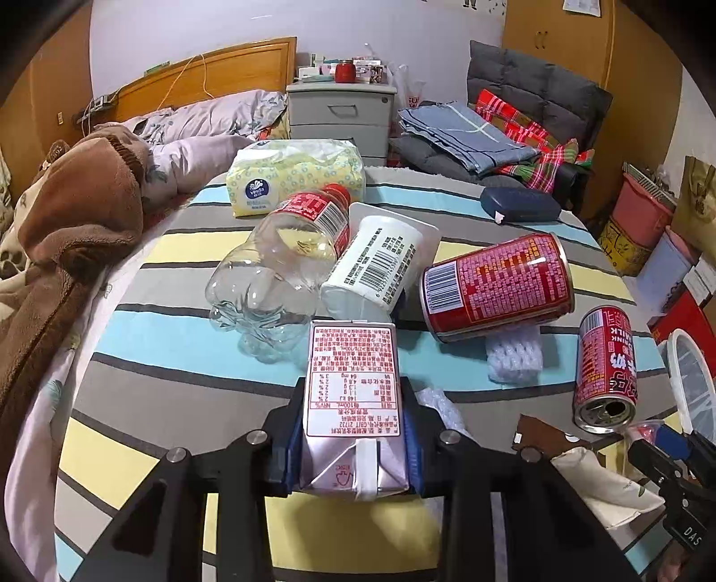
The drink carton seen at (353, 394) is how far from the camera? Around 9.3 centimetres.
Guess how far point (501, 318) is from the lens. Around 12.8 centimetres.
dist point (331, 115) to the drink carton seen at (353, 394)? Around 102.1 centimetres.
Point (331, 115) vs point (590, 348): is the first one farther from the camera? Yes.
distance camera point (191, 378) Around 14.1 centimetres.
